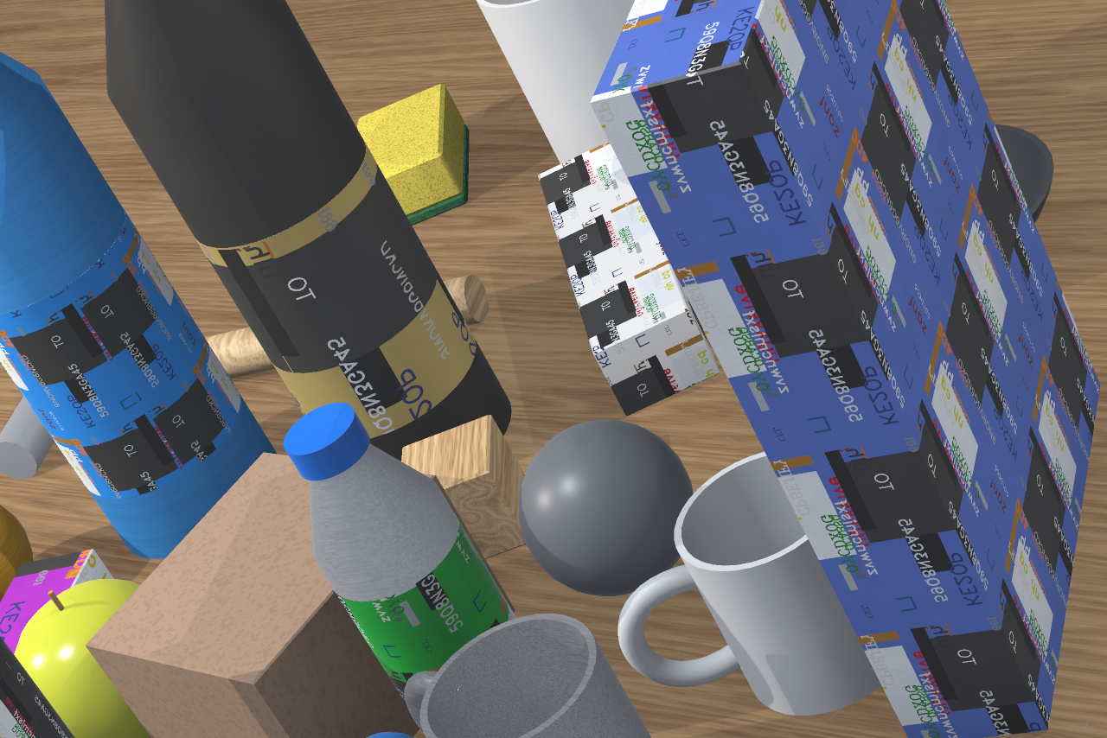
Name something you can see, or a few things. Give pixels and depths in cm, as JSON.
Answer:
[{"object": "mug", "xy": [754, 600], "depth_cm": 94.2}, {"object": "bottle", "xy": [391, 547], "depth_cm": 97.3}]

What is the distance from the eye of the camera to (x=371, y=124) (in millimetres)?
1476

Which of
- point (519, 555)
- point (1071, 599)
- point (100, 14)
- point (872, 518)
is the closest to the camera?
point (872, 518)

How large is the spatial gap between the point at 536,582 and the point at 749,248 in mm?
340

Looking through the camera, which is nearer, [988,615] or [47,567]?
[988,615]

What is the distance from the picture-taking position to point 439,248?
1399 mm

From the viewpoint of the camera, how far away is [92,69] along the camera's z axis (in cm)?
184.2

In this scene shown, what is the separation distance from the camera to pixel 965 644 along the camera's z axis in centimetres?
89.5

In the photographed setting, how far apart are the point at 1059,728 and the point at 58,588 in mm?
508

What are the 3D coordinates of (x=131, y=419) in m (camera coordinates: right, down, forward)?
(-0.199, 0.024, 1.219)

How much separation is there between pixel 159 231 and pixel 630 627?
68.7 cm

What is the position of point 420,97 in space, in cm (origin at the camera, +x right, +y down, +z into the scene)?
(-7.6, -15.5, 147.6)

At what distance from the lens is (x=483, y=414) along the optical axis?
120.9 centimetres

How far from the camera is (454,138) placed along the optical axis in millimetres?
1452

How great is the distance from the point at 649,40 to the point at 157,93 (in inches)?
13.84

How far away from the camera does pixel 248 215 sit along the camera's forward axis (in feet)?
3.690

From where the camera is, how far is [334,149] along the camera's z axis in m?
1.132

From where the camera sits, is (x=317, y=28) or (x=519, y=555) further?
(x=317, y=28)
